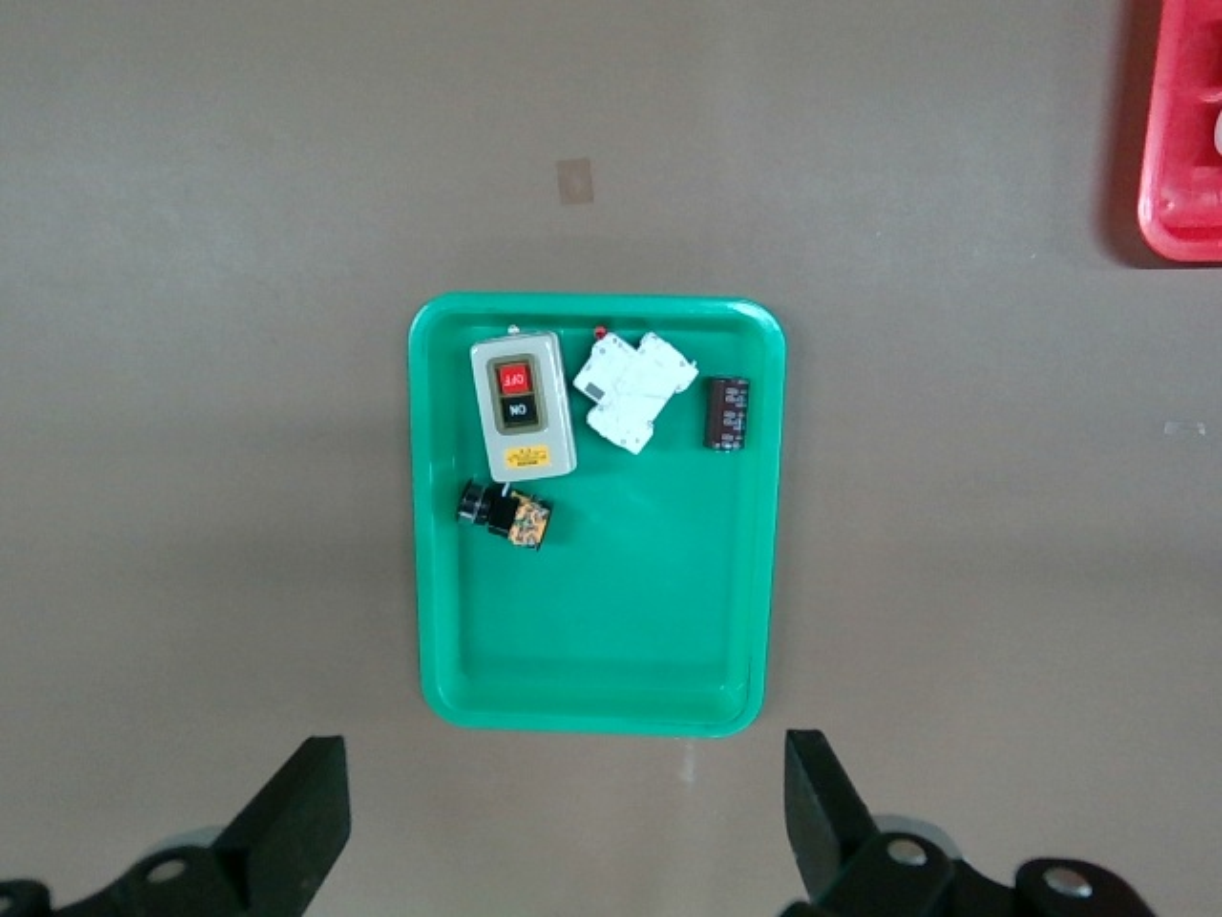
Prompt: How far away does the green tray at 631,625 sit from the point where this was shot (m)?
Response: Roughly 0.585 metres.

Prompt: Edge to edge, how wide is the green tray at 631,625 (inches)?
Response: Just about 10.3 inches.

